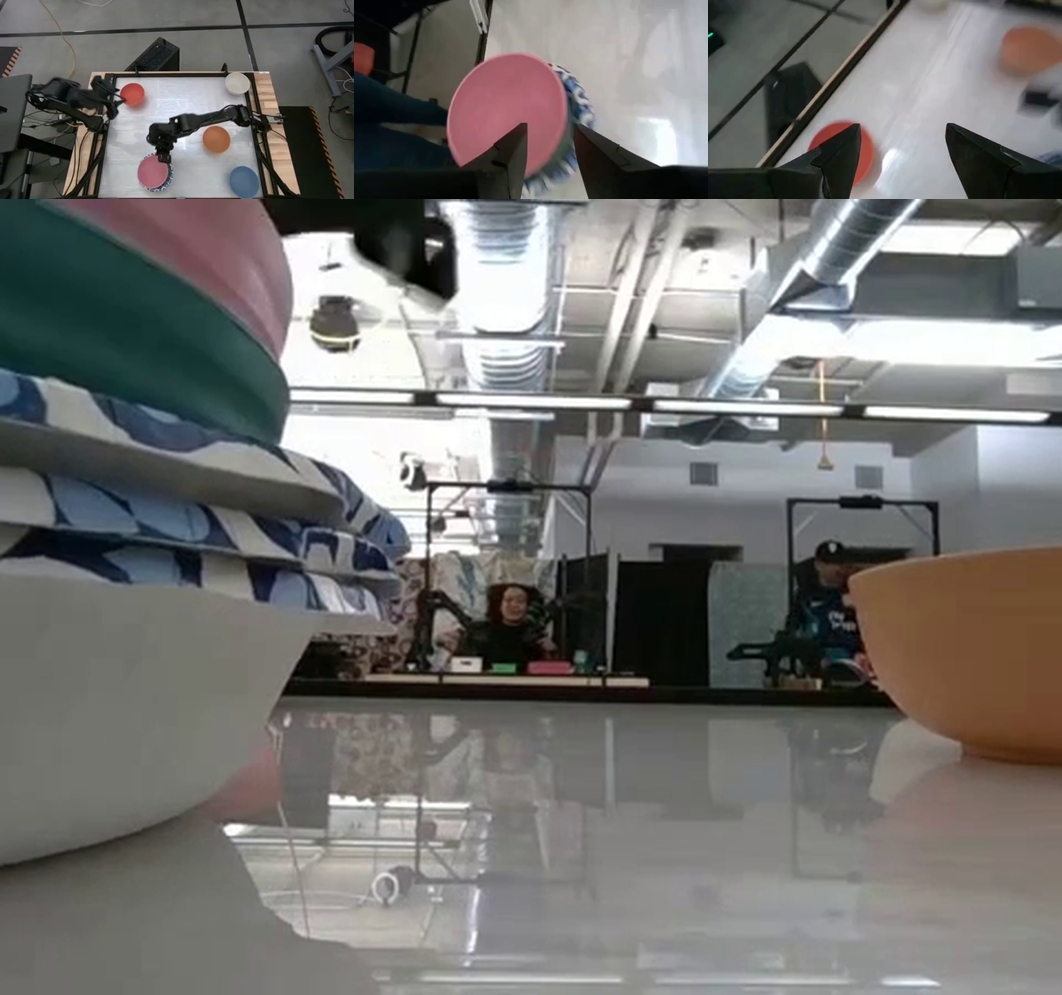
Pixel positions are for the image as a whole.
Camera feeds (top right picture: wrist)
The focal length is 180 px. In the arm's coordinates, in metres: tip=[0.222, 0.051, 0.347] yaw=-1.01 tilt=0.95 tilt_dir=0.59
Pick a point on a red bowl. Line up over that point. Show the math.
Red bowl: at (866, 146)
Going straight down, the gripper lands at: (900, 198)
Offset right in the picture ≈ -0.075 m
Offset up in the picture ≈ 0.102 m
Picture right, in the arm's axes = (cos(yaw), sin(yaw)) = (cos(-1.01), sin(-1.01)) = (0.532, -0.847)
Picture up, in the arm's axes = (-sin(yaw), cos(yaw)) = (0.847, 0.532)
Move = offset right · picture right + offset up · picture up = -0.075 · (0.532, -0.847) + 0.102 · (0.847, 0.532) = (0.046, 0.118) m
Target = tip + move = (0.222, 0.051) + (0.046, 0.118) = (0.268, 0.169) m
Length of the move = √(0.046² + 0.118²) = 0.127 m
Lined up before the move (within 0.02 m)? 0.127 ≥ 0.02, so no
